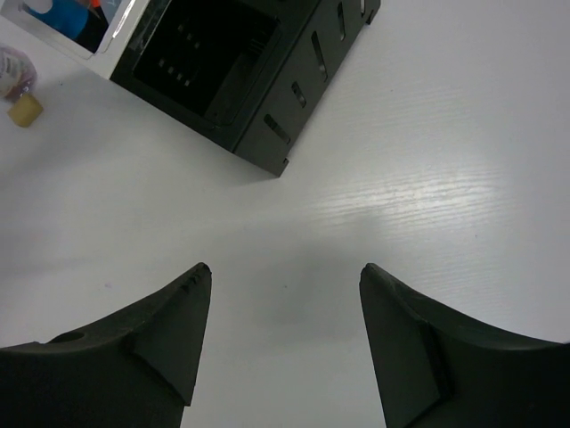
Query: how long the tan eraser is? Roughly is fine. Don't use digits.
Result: four centimetres
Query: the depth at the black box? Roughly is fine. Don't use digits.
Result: twenty-five centimetres
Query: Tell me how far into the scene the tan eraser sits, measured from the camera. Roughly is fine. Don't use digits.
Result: thirty-nine centimetres
